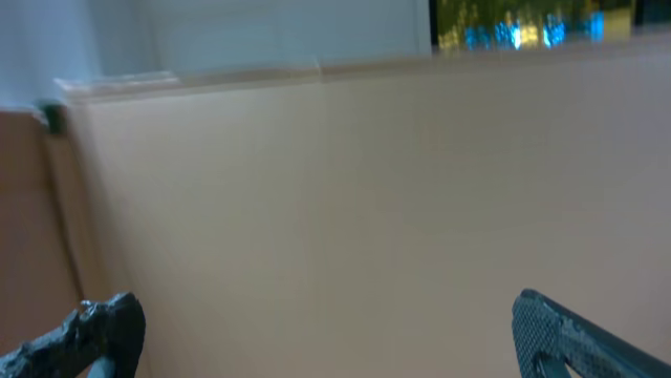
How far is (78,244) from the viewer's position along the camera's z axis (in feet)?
2.222

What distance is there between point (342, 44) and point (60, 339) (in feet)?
7.173

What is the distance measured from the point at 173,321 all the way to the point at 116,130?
1.422 feet

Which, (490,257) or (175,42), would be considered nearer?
(490,257)

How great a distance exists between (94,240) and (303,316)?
47.1 cm

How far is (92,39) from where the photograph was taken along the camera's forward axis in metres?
2.021

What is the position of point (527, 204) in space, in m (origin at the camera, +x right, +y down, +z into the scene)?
(0.368, 0.027, 0.652)

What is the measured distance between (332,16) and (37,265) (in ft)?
6.282

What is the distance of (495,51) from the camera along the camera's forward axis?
0.598m

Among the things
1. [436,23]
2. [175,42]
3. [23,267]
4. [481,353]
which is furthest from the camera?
[175,42]

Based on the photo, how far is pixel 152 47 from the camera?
2.173 meters

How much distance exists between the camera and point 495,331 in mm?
711

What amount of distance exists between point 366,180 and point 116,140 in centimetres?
51.3

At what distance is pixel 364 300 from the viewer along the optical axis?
0.720 metres

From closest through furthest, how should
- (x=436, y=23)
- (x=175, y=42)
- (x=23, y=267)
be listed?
(x=23, y=267) < (x=436, y=23) < (x=175, y=42)

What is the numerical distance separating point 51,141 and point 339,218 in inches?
22.44

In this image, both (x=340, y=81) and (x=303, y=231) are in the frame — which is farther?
(x=303, y=231)

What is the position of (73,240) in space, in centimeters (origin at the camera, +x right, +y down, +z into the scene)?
(-52.4, 10.2, 67.1)

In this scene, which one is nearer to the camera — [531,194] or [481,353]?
[531,194]

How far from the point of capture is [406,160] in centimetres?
65.3

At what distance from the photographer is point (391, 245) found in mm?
690

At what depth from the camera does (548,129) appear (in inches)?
24.44

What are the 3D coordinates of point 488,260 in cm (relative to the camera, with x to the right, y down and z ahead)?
(30.4, 14.2, 68.1)
